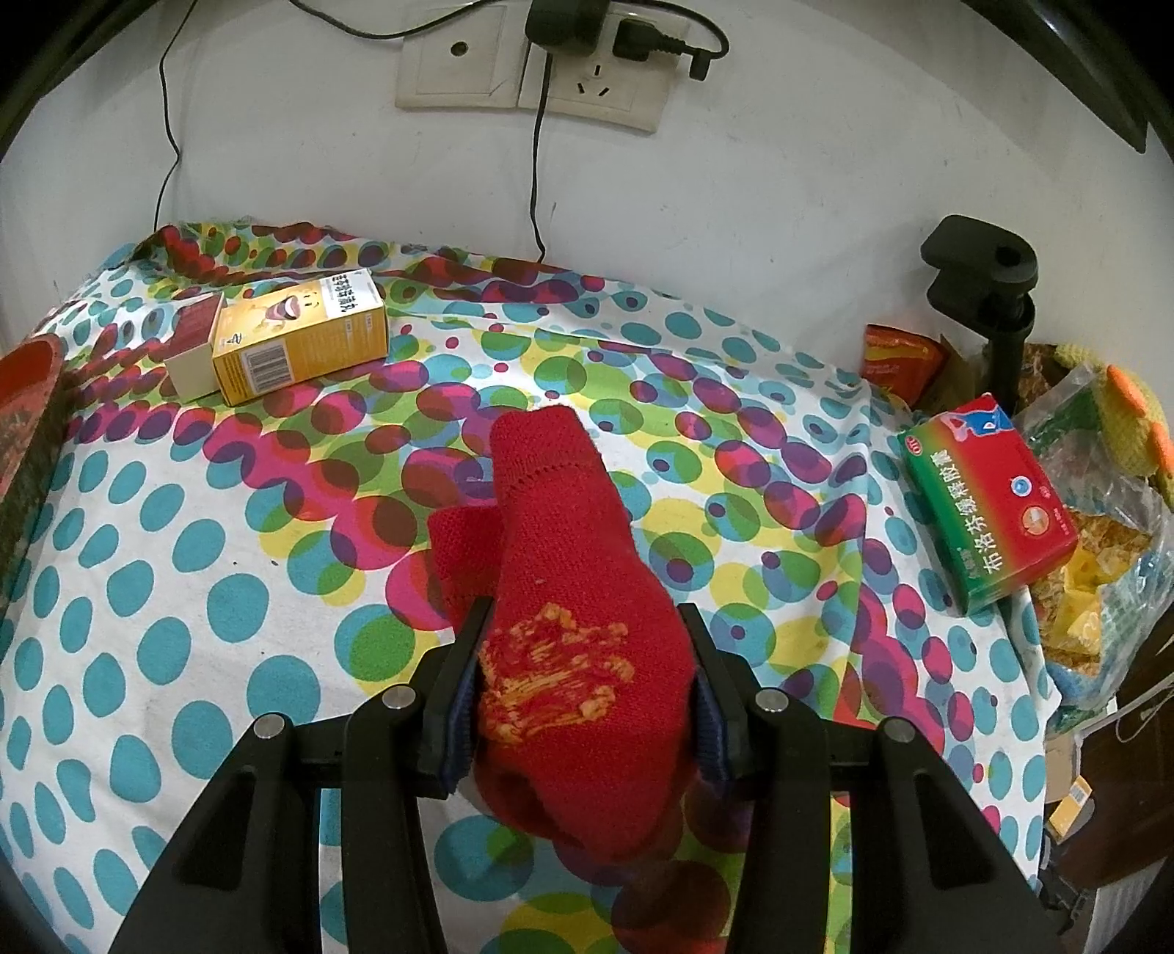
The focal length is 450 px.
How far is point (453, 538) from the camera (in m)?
0.130
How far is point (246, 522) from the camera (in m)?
0.129
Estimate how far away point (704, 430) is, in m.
0.205
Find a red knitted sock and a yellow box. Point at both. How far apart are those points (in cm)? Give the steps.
Red knitted sock: pixel (580, 588), depth ~ 8.6 cm
Yellow box: pixel (309, 338), depth ~ 16.5 cm
Gap in the image plane ~ 15.1 cm
Depth gap = 16.5 - 8.6 = 7.9 cm
Distance = sqrt(gap in the image plane**2 + depth gap**2) = sqrt(15.1**2 + 7.9**2) = 17.0 cm
